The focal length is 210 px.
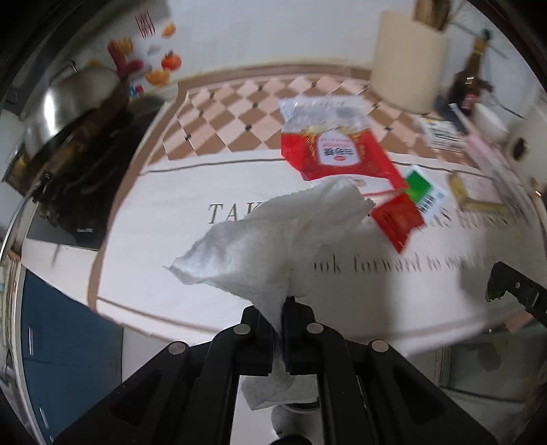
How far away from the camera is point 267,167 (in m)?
0.305

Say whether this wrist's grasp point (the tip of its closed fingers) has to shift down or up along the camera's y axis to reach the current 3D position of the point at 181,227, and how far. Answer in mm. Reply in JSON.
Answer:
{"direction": "up", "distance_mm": 42}

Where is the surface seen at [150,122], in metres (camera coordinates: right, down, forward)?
(-0.337, -0.297, 0.437)

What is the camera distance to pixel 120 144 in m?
0.348

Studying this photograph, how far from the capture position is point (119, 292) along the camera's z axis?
0.239 m

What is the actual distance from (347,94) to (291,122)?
7.44 inches

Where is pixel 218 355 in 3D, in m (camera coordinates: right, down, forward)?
(-0.019, 0.041, 0.060)

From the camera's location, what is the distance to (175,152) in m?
0.362

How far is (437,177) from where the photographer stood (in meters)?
0.267

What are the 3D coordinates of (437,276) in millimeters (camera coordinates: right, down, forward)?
(203, 55, 202)

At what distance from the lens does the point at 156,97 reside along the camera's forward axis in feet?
1.621

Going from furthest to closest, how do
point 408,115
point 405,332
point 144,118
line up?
point 144,118 → point 408,115 → point 405,332

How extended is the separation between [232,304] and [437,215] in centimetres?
30.1

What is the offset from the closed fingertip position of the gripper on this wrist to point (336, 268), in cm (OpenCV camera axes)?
(6.8, 0.5, 9.4)

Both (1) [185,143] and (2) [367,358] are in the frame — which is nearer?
(2) [367,358]

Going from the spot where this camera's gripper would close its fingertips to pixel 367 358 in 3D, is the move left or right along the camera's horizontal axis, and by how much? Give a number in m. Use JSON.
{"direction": "right", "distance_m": 0.033}

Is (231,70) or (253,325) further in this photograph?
(231,70)

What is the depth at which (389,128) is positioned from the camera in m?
0.330

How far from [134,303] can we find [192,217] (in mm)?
150

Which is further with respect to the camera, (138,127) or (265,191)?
(138,127)

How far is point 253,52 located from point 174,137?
31.2 cm

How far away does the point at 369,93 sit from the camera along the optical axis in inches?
14.98

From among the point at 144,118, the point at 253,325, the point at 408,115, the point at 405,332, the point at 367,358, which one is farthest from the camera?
the point at 144,118

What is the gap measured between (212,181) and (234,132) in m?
0.127

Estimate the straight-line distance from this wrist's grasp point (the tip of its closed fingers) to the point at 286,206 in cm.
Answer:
5.5

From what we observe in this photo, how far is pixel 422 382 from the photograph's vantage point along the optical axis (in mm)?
40

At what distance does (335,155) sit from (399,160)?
113 millimetres
